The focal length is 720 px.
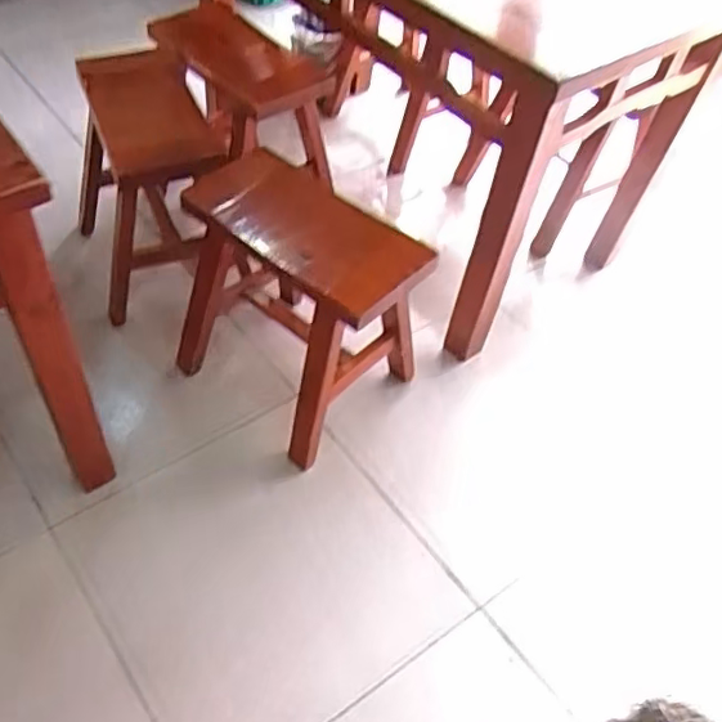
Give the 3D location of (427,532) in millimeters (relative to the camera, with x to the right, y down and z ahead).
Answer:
(132, 349, 1475)

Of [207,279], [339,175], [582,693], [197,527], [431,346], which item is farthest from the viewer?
[339,175]

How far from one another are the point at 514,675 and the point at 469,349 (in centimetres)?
73.1

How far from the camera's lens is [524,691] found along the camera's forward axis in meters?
1.289

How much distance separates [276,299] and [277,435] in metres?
0.314

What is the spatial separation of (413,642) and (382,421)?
1.567 feet

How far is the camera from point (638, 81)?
1.449 metres

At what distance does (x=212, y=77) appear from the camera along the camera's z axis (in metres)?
1.705

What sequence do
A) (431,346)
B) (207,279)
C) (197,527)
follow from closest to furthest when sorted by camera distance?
(197,527) → (207,279) → (431,346)

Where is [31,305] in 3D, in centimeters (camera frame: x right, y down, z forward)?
(-47.8, -8.0, 100.6)

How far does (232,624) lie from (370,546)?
1.018 ft

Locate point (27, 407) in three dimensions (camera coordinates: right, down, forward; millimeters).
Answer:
(-707, 99, 1463)

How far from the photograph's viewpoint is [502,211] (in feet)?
5.003

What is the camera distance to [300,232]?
4.363 ft

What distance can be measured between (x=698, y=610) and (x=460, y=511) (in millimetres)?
539

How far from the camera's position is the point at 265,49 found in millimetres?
1728

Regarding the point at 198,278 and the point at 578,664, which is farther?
the point at 198,278

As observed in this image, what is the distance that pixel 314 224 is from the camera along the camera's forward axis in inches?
53.10

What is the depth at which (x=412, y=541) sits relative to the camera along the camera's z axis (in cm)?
145.6

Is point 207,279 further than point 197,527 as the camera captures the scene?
Yes

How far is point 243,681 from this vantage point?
125.9cm

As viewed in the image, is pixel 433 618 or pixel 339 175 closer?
pixel 433 618

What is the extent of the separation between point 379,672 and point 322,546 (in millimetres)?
266
